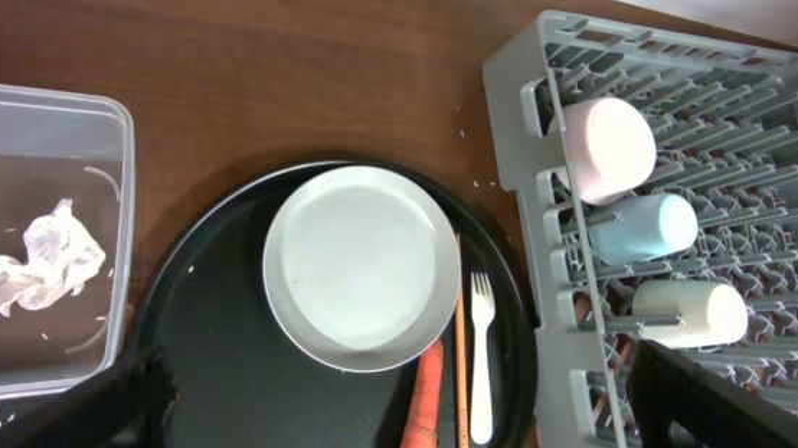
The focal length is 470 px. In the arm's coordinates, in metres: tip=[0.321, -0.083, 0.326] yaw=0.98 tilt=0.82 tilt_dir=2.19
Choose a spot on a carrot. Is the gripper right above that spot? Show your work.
Carrot: at (419, 440)
Going straight down, the gripper lands at: (262, 349)
Offset right in the picture: about 0.133 m
Offset up in the picture: about -0.072 m
Picture right, in the arm's axes = (cos(yaw), sin(yaw)) = (cos(0.98), sin(0.98)) = (0.557, 0.830)
Picture up, in the arm's axes = (-sin(yaw), cos(yaw)) = (-0.830, 0.557)
Move = offset right * picture right + offset up * picture up = 0.133 * (0.557, 0.830) + (-0.072) * (-0.830, 0.557) = (0.134, 0.070) m
Target = tip + move = (0.321, -0.083) + (0.134, 0.070) = (0.455, -0.013) m
Length of the move = sqrt(0.134^2 + 0.070^2) = 0.151 m
Lined up (within 0.02 m)? 0.151 >= 0.02, so no
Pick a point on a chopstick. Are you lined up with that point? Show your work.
Chopstick: at (460, 304)
Going straight down, the gripper lands at: (262, 349)
Offset right in the picture: about 0.183 m
Offset up in the picture: about 0.045 m
Picture right, in the arm's axes = (cos(yaw), sin(yaw)) = (cos(0.98), sin(0.98)) = (0.557, 0.830)
Picture up, in the arm's axes = (-sin(yaw), cos(yaw)) = (-0.830, 0.557)
Move = offset right * picture right + offset up * picture up = 0.183 * (0.557, 0.830) + 0.045 * (-0.830, 0.557) = (0.065, 0.177) m
Target = tip + move = (0.321, -0.083) + (0.065, 0.177) = (0.386, 0.094) m
Length of the move = sqrt(0.065^2 + 0.177^2) = 0.189 m
Lined up (within 0.02 m)? 0.189 >= 0.02, so no
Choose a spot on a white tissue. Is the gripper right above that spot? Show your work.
White tissue: at (66, 257)
Going straight down, the gripper lands at: (262, 349)
Offset right in the picture: about -0.151 m
Offset up in the picture: about 0.065 m
Picture right, in the arm's axes = (cos(yaw), sin(yaw)) = (cos(0.98), sin(0.98)) = (0.557, 0.830)
Picture up, in the arm's axes = (-sin(yaw), cos(yaw)) = (-0.830, 0.557)
Move = offset right * picture right + offset up * picture up = -0.151 * (0.557, 0.830) + 0.065 * (-0.830, 0.557) = (-0.138, -0.089) m
Target = tip + move = (0.321, -0.083) + (-0.138, -0.089) = (0.183, -0.172) m
Length of the move = sqrt((-0.138)^2 + (-0.089)^2) = 0.164 m
Lined up (within 0.02 m)? 0.164 >= 0.02, so no
